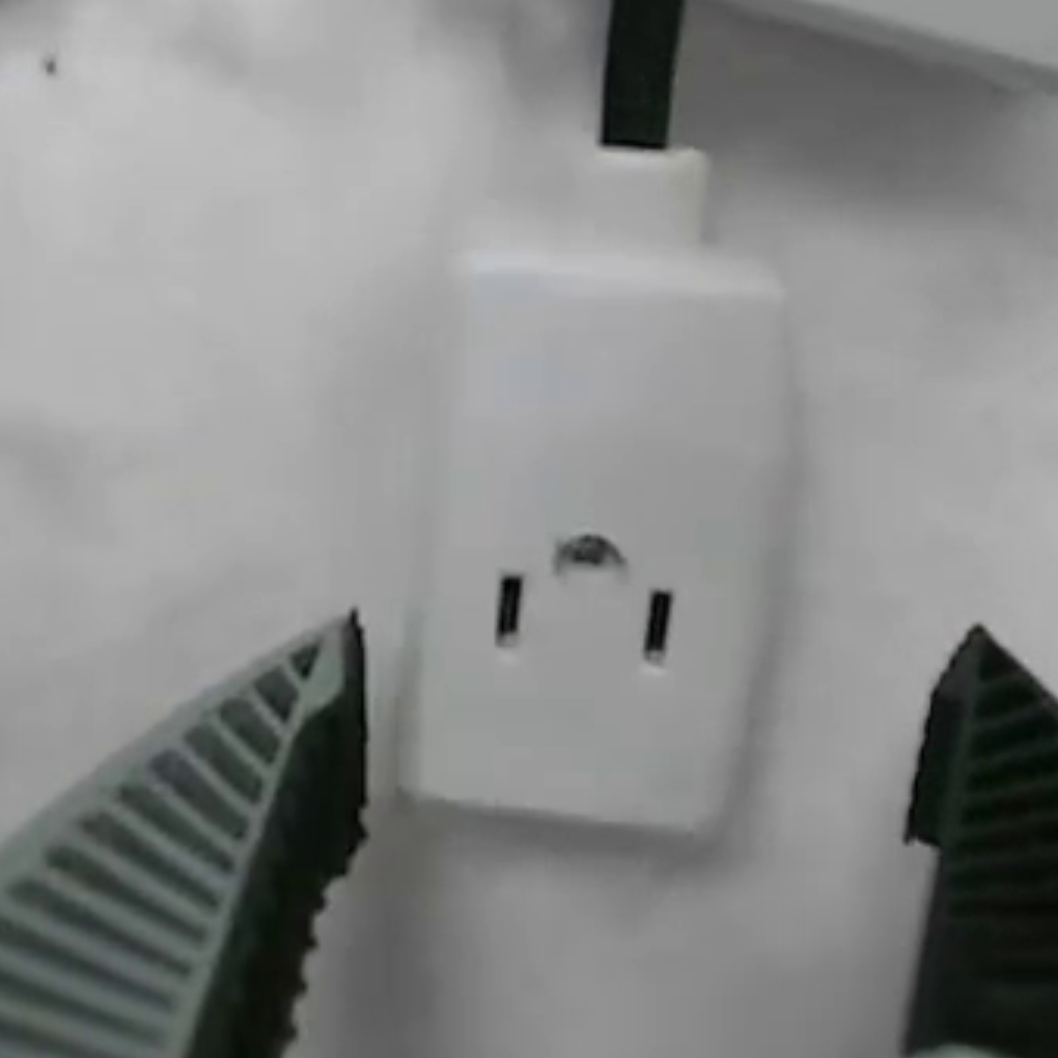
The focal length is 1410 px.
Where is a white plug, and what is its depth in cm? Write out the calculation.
Pixel: (592, 614)
Endpoints: (568, 814), (653, 153)
Span in pixels = √((653 − 568)² + (814 − 153)²) = 666 px
Physical span ≈ 5.7 cm
Distance = focal length × physical span ÷ span in pixels = 1410 × 5.7 ÷ 666 = 12.1 cm
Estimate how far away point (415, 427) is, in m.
0.127
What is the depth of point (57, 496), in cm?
13.2
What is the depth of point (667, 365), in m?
0.114
